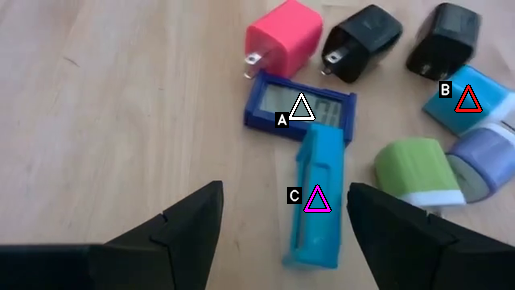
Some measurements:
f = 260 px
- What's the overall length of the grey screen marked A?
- Roughly 4.6 centimeters at its longest.
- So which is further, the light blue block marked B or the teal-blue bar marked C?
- My answer is the light blue block.
